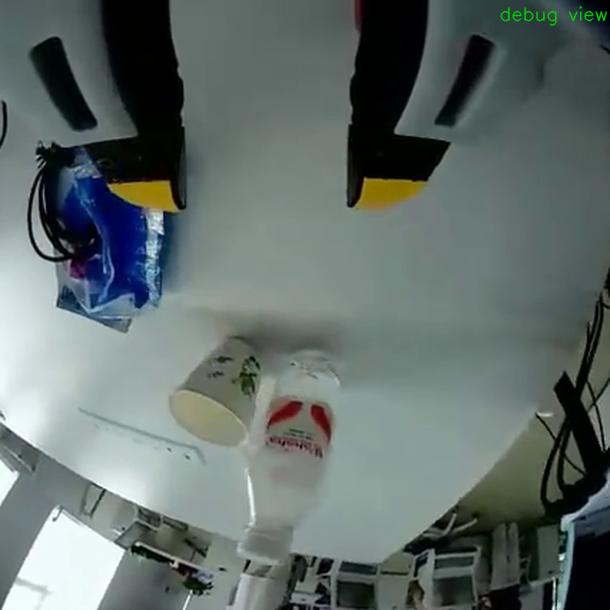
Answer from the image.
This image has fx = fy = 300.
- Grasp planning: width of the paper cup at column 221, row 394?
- 6.1 centimeters
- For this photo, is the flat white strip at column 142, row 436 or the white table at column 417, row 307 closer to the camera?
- the white table
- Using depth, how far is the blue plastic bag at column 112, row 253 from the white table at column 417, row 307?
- 24.6 centimeters
